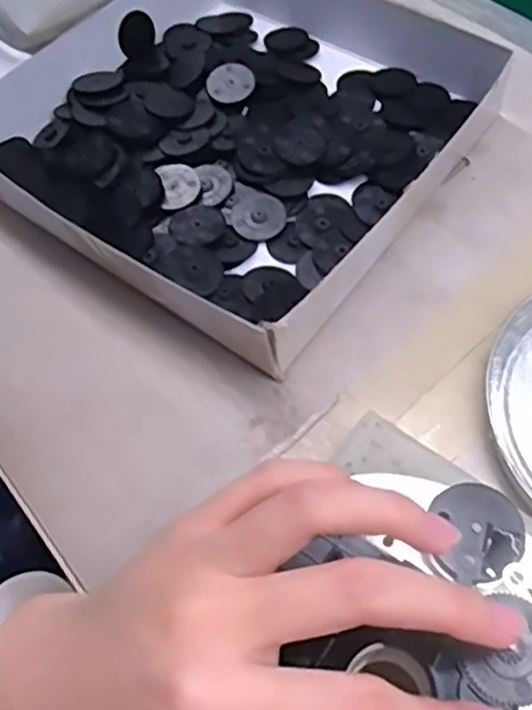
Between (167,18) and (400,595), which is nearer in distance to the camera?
(400,595)

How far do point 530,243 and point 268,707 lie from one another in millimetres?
238

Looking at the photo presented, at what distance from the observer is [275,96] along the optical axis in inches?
14.44

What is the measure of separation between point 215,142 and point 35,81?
0.100 metres

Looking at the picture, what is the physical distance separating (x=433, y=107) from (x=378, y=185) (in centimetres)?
6.8

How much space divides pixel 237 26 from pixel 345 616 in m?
0.362

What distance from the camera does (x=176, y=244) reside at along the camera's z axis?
0.317m

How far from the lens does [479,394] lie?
0.279 metres

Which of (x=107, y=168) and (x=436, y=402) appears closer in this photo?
(x=436, y=402)

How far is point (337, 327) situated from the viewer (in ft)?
0.983

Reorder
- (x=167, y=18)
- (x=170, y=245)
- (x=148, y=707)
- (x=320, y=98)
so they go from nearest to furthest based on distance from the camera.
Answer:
(x=148, y=707) < (x=170, y=245) < (x=320, y=98) < (x=167, y=18)

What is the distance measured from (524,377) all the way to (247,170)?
0.167 meters

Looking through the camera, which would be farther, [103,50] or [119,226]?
[103,50]

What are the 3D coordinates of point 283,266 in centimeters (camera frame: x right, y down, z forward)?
(0.8, -4.2, 31.7)

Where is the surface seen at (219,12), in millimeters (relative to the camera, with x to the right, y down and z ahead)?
(-30, -223, 426)

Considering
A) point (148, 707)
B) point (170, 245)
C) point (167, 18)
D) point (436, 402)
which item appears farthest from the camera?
point (167, 18)

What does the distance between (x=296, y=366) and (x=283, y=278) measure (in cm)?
4.8

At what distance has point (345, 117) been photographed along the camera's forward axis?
35.8cm

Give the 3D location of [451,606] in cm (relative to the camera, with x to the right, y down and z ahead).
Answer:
(4.5, 6.0, 16.5)

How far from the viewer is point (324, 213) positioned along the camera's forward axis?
12.83 inches

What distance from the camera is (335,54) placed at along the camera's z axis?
0.388 meters

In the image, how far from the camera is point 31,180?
0.342 meters

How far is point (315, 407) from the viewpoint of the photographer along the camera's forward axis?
0.284 m
